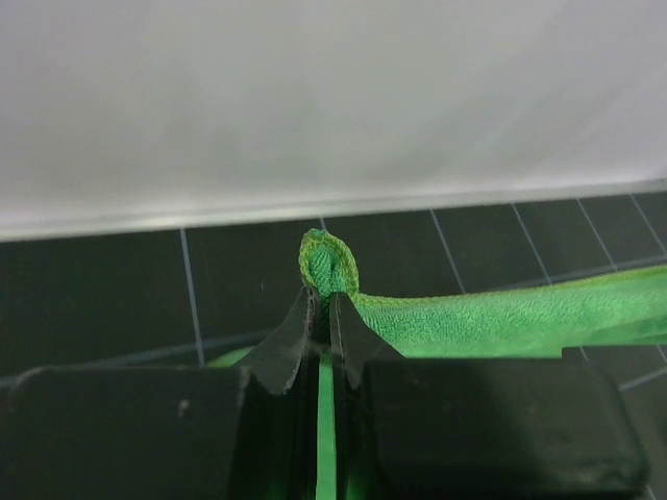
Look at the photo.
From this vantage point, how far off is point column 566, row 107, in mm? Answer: It's about 320 mm away.
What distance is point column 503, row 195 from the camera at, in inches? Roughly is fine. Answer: Its depth is about 16 in.
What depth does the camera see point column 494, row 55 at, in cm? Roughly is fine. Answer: Approximately 24 cm.
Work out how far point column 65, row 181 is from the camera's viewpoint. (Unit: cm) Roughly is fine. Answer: 23 cm from the camera.
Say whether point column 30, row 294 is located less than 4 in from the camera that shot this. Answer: No.
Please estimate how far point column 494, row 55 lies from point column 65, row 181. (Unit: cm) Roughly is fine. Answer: Straight line: 26 cm.
